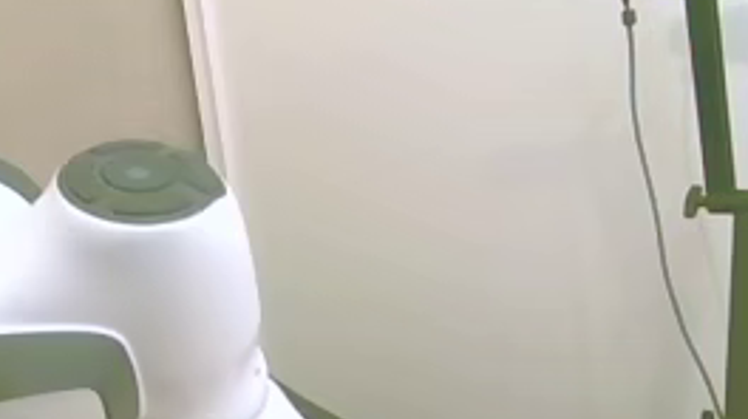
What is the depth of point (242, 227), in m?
0.50
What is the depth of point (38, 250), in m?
0.46
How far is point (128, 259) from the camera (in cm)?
46.0
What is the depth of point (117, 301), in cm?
46.9
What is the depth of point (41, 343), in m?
0.46
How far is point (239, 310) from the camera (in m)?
0.50
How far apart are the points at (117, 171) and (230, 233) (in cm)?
5.5
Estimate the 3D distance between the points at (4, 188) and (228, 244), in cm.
13.7
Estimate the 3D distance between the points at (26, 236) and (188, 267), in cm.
6.9
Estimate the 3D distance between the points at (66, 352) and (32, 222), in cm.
5.8
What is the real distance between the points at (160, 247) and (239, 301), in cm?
5.4
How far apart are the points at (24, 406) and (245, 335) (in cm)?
10.6
